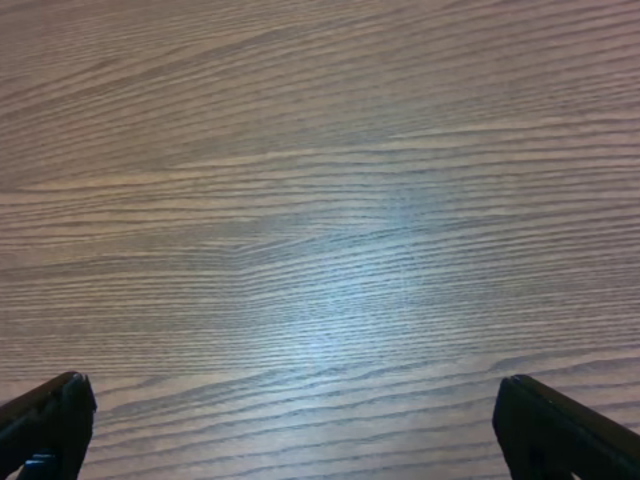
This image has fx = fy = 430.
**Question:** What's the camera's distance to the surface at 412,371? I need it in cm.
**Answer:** 28.0 cm

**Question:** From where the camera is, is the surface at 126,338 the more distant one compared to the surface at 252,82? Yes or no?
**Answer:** no

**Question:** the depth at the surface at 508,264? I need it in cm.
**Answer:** 29.3 cm

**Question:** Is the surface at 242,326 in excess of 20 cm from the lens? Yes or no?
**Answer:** yes

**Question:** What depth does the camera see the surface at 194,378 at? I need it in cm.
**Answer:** 29.4 cm

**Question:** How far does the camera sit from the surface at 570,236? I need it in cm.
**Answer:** 29.4 cm

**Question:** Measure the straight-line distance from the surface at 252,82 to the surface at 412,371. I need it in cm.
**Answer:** 25.9 cm

